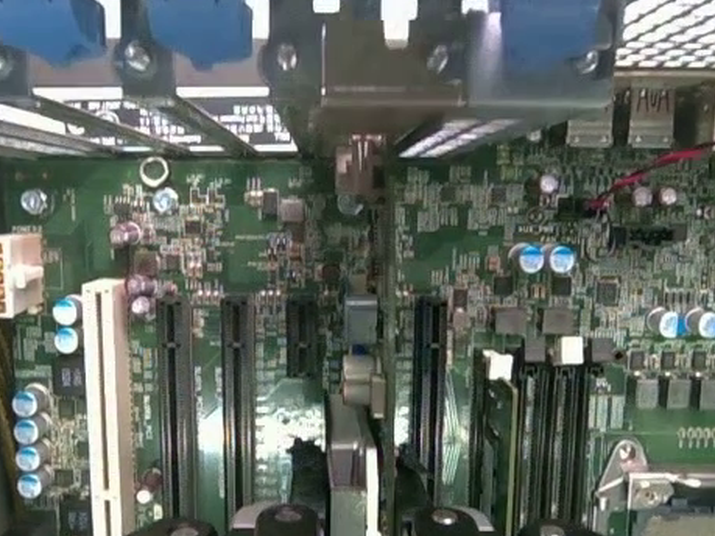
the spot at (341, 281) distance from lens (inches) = 7.7
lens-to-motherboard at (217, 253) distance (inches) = 7.6
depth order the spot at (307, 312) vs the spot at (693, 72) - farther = spot at (307, 312)
